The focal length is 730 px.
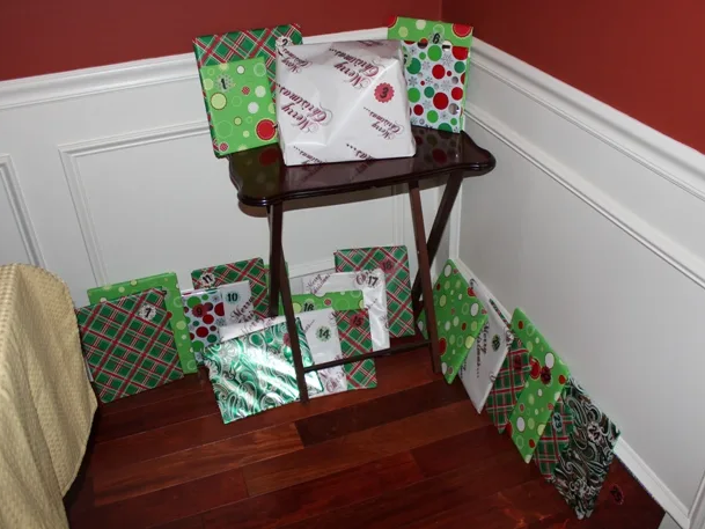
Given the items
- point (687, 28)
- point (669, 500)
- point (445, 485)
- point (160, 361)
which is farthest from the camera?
point (160, 361)

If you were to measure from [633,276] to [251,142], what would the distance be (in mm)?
1097

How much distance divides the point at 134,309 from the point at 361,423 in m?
0.78

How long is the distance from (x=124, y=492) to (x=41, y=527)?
0.81m

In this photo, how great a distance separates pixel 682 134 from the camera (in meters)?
1.39

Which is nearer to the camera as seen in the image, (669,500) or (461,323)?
(669,500)

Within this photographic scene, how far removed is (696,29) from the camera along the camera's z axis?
1.31 metres

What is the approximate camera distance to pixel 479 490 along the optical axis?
198 centimetres

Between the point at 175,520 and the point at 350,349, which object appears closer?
the point at 175,520

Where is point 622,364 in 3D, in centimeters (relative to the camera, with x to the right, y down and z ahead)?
(64, 24, 172)

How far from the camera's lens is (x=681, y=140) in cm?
140

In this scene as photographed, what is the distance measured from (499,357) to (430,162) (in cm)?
62

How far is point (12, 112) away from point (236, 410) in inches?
41.6

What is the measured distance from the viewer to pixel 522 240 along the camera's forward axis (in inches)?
80.1

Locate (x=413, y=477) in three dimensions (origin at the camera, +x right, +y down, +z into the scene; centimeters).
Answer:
(17, 59, 202)

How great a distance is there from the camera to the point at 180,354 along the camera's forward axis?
241 cm

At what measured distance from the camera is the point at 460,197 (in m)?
2.36

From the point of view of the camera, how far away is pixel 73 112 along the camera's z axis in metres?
2.01

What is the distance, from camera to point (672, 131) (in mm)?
1415

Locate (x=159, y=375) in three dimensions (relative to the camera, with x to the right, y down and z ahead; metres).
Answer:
(-0.63, 0.36, 2.37)

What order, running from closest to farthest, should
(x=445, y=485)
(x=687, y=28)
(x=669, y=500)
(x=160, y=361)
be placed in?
(x=687, y=28), (x=669, y=500), (x=445, y=485), (x=160, y=361)

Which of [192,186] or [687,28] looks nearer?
[687,28]

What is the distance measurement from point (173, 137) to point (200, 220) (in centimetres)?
29
